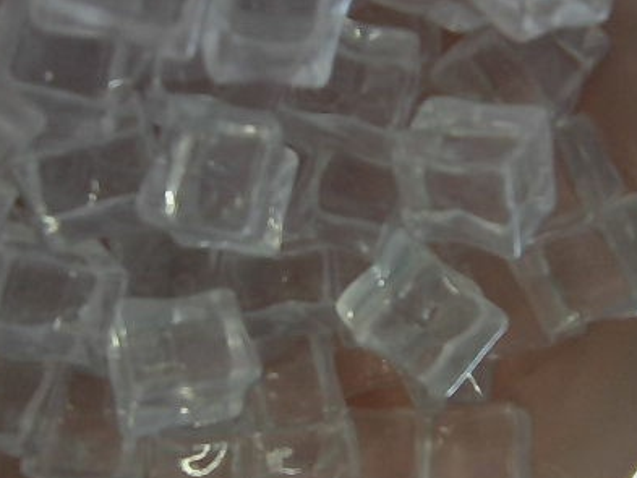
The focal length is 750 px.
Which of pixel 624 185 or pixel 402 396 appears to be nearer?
pixel 624 185

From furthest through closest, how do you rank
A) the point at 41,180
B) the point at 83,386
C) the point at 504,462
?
the point at 504,462, the point at 83,386, the point at 41,180

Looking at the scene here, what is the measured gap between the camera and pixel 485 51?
141 mm

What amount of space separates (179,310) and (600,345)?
0.309ft

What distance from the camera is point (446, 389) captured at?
0.149 m

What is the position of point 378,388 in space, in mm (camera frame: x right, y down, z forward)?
(15, 36, 182)

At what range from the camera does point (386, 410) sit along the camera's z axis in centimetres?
18.1

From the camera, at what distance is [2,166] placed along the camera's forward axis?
0.116 metres

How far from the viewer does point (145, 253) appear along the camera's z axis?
0.150 metres

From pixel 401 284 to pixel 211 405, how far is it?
0.045 meters

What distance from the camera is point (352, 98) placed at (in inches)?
5.55

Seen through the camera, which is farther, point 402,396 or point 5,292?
point 402,396

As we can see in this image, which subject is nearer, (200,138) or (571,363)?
(200,138)

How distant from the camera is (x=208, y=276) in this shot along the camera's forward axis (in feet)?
0.515

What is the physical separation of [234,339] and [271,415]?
23 mm

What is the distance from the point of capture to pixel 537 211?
0.453 feet

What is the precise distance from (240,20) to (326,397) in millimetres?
88

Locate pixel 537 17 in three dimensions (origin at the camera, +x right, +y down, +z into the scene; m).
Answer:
(0.035, -0.035, 0.118)

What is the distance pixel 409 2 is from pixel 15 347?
9.7 centimetres

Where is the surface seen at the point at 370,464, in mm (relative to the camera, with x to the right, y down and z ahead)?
(12, 54, 179)

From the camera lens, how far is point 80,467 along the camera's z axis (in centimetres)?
15.4

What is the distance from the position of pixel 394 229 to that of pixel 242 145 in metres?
0.037

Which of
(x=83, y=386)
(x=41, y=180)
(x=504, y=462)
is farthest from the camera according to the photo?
(x=504, y=462)
